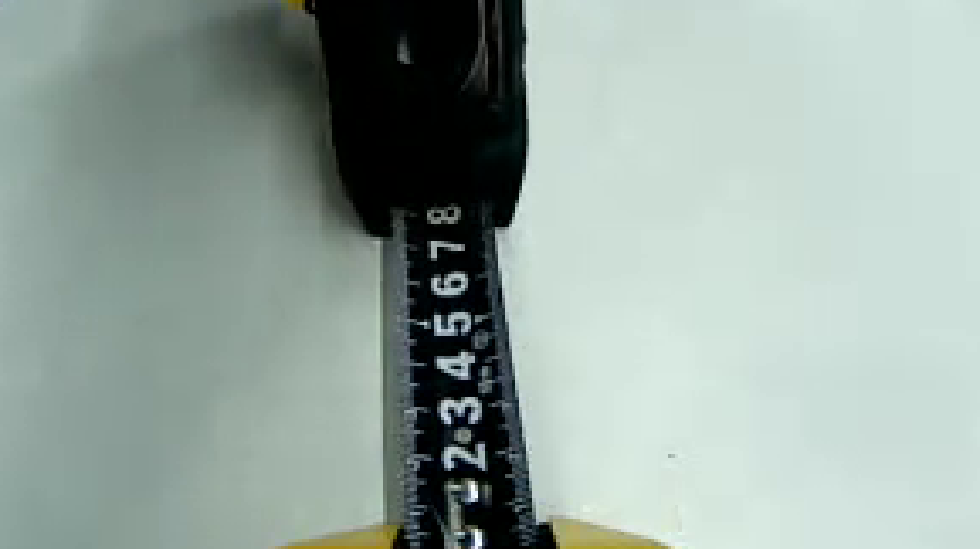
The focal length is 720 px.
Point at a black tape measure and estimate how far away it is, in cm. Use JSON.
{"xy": [466, 469], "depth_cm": 12.8}
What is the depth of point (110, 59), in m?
0.233
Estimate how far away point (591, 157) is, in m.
0.189
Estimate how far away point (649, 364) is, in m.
0.148
